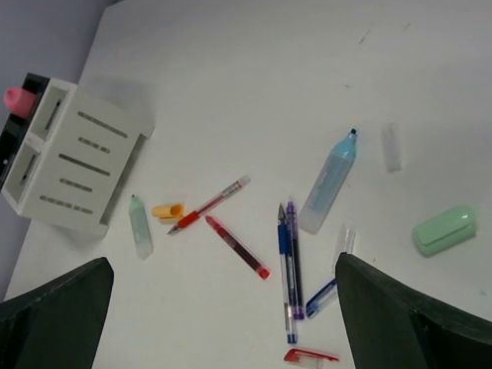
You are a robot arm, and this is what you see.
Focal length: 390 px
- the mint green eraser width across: 2.4 centimetres
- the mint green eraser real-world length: 4.4 centimetres
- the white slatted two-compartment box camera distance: 51.8 centimetres
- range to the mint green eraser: 28.6 centimetres
